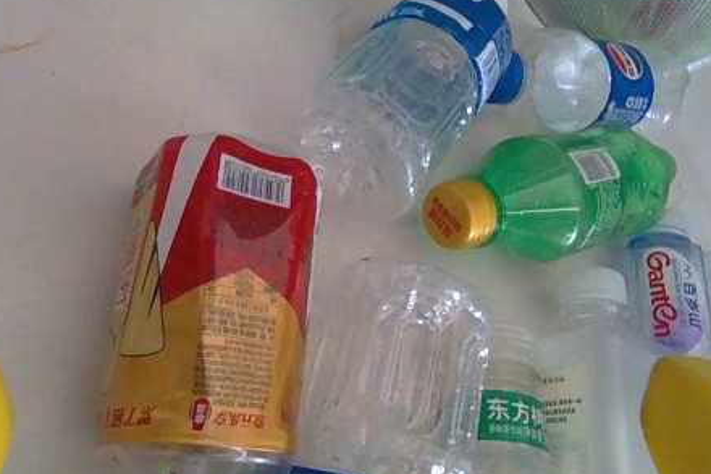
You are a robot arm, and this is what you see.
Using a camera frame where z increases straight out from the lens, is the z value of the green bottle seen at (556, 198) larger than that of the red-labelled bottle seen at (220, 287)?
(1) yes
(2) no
1
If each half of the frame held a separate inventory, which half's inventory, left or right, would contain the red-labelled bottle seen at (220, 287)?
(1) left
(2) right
1
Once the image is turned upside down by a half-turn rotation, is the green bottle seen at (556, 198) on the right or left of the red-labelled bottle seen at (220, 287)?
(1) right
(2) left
2
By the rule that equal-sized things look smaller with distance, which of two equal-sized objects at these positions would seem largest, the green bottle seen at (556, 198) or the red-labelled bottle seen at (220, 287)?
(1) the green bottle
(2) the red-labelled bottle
2
